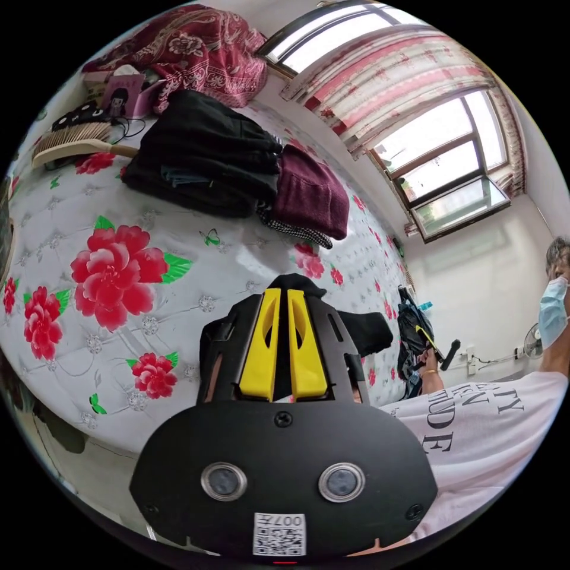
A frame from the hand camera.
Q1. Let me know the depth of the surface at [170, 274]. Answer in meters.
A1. 0.307 m

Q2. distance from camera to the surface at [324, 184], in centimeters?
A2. 51.3 cm

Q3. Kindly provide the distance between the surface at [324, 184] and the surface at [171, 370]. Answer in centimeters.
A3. 68.4 cm

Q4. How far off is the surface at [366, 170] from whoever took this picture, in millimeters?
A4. 1538 mm

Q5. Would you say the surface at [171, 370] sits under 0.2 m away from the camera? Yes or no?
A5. no

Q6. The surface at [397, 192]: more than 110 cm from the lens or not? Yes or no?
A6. yes

